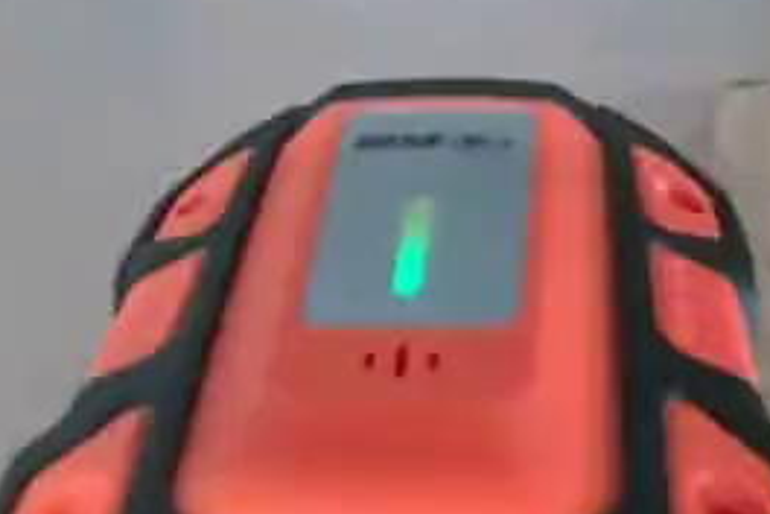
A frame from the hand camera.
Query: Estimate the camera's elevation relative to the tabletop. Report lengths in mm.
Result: Approx. 444 millimetres.
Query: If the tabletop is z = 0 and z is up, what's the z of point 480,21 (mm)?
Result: Approx. 0 millimetres.
